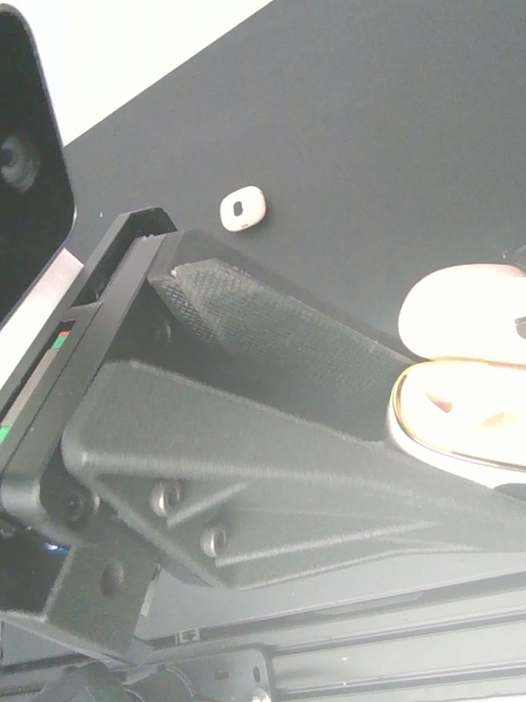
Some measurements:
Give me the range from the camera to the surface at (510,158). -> roughly 42.1 cm
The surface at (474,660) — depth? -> roughly 35.9 cm
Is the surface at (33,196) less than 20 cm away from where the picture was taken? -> yep
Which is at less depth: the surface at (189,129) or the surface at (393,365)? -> the surface at (393,365)
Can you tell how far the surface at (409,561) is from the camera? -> roughly 39.4 cm
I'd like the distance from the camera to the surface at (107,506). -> roughly 9.8 cm
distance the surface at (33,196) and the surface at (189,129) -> roughly 62.4 cm
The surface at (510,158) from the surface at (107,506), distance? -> roughly 45.6 cm
